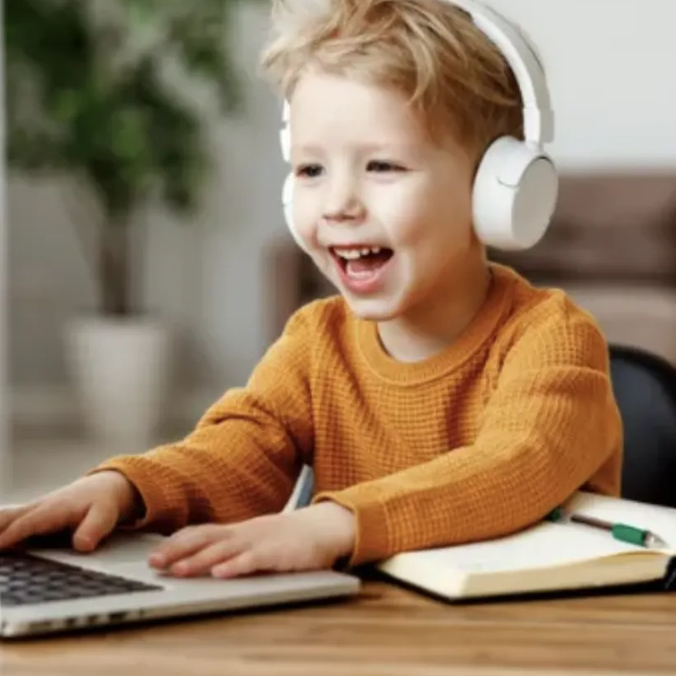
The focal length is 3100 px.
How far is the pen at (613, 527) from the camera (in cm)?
192.0
